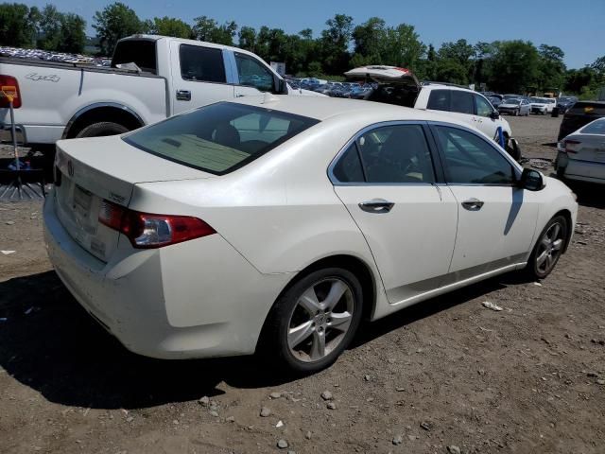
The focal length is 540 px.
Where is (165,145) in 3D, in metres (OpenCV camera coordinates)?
(-0.84, -0.50, 3.30)

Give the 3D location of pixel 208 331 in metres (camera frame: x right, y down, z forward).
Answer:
(-0.47, 0.52, 2.65)

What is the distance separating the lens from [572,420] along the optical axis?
3.06m

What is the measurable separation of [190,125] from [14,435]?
6.87ft

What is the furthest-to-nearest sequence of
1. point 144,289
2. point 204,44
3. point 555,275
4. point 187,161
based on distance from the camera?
point 204,44 → point 555,275 → point 187,161 → point 144,289

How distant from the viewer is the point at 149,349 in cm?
259

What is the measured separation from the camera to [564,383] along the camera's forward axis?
3.44 meters

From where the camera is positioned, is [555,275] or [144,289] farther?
[555,275]

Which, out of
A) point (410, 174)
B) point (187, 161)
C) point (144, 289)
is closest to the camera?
point (144, 289)

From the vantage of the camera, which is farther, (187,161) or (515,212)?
(515,212)

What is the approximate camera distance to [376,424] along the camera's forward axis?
287cm

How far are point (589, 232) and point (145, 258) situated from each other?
6.65 metres

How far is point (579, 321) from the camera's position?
4.39 meters

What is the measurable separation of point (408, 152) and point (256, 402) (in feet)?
6.15

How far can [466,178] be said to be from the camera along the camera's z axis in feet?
12.9

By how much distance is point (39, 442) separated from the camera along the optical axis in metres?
2.51

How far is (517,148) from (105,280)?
10.9 metres

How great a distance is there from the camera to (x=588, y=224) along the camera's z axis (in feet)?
25.2

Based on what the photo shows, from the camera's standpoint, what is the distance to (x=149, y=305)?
248 centimetres

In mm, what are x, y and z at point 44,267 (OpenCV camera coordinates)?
(-2143, 334, 4457)

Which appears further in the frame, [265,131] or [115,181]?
[265,131]

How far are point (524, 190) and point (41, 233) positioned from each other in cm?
454

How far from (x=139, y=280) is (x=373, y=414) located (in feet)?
4.82
